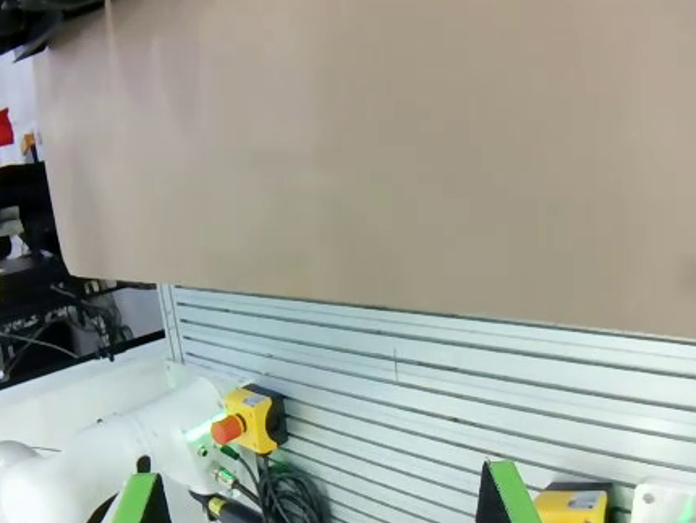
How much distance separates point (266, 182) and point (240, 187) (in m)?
0.040

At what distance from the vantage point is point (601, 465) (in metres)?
0.512

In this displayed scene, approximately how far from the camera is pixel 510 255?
1.300 feet

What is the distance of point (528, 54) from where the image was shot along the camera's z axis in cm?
35.3

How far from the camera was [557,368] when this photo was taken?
20.92 inches

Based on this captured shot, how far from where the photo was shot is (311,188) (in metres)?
0.509

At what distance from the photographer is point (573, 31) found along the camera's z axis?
32.9 centimetres

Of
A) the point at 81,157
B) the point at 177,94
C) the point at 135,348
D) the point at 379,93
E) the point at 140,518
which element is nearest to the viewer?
the point at 140,518

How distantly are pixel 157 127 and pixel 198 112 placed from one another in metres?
0.085

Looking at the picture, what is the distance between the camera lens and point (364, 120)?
45.5cm

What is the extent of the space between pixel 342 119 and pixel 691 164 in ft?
0.889

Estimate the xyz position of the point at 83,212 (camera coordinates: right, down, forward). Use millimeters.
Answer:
(-406, -81, 842)

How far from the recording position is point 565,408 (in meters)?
0.531

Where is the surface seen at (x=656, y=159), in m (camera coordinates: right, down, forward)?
(0.184, -0.063, 0.314)

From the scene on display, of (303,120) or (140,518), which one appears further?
(303,120)

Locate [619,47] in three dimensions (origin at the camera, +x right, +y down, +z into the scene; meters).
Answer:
(0.163, -0.131, 0.313)

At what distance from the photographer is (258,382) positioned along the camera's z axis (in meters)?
0.866

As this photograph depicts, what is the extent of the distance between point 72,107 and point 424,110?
61.9cm

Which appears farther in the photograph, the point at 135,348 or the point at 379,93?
the point at 135,348

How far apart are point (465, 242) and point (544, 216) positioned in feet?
0.218

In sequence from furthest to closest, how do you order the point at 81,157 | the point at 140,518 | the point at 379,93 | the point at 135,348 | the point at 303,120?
the point at 135,348 → the point at 81,157 → the point at 303,120 → the point at 379,93 → the point at 140,518

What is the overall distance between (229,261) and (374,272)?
0.197 m
